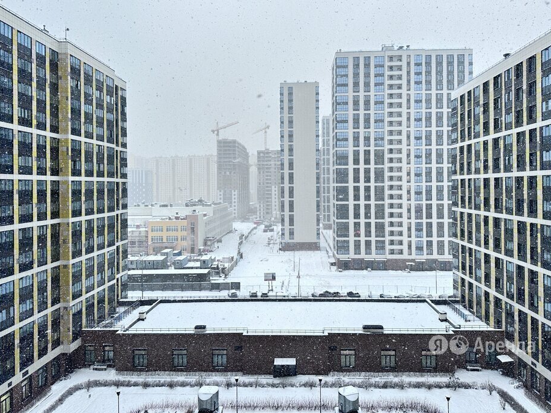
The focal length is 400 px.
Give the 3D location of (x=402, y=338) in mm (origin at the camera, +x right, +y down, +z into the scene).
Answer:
(11580, 12085, 36092)

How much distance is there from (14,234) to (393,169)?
64301 millimetres

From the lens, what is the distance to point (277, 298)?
46.7 meters

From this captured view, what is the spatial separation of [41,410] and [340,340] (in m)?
25.0

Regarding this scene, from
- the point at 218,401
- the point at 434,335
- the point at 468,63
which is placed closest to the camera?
the point at 218,401

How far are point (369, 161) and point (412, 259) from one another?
68.7ft

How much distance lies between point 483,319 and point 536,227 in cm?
1316

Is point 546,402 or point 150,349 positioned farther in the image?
point 150,349

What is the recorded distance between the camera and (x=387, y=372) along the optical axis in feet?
119

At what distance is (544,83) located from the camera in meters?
31.9

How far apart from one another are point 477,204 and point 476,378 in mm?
17904

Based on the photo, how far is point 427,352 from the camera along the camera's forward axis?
36126mm

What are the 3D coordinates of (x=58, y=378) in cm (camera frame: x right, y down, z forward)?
(-1999, 1589, 3733)

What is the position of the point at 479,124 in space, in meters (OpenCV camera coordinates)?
(22.28, -8.96, 43.04)

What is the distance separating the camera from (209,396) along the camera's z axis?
2678 centimetres

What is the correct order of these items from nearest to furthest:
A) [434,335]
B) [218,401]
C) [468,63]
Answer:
[218,401], [434,335], [468,63]

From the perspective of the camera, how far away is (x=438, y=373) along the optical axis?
1415 inches

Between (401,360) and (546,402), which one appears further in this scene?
(401,360)

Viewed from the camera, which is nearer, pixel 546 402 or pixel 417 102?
pixel 546 402

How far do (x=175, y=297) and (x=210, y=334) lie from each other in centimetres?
1973

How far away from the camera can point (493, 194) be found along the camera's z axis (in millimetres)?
39857

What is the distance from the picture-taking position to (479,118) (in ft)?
141

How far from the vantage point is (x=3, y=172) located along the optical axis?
99.6 ft
